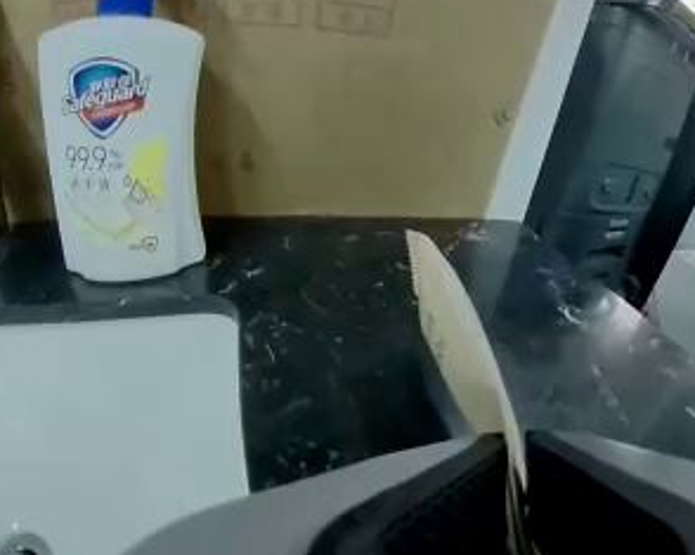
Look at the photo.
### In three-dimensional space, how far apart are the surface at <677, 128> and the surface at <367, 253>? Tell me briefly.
1.058m or so.

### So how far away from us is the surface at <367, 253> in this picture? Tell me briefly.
Maybe 0.281m.

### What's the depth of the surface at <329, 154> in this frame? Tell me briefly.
0.288m or so.

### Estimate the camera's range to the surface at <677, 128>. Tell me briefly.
0.670m from the camera.

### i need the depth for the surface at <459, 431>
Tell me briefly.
About 0.151m from the camera.

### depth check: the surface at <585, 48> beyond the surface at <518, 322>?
yep

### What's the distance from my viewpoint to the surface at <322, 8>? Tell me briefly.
Depth: 0.211m.

